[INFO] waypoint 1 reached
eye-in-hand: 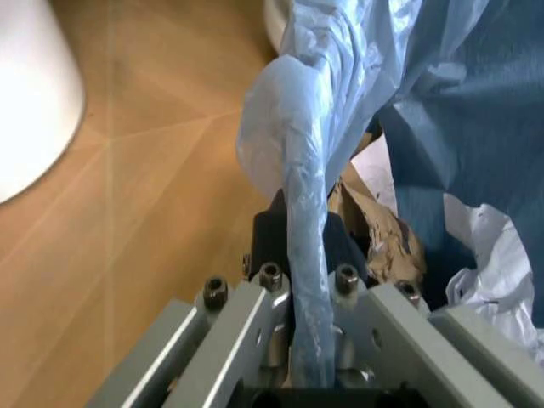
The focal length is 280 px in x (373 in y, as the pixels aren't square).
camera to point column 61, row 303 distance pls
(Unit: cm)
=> 41.6 cm
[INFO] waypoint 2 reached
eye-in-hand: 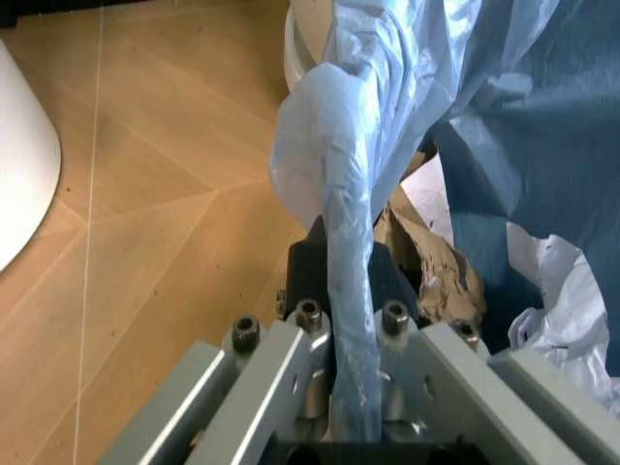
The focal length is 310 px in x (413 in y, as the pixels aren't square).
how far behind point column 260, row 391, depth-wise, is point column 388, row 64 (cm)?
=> 4.3 cm
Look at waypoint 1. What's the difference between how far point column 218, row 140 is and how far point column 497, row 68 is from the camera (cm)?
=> 39.1 cm
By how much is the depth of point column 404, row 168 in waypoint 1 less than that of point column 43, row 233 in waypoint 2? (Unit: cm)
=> 27.3 cm
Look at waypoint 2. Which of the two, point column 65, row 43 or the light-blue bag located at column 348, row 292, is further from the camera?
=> Point column 65, row 43
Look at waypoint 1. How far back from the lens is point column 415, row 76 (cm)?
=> 17.0 cm
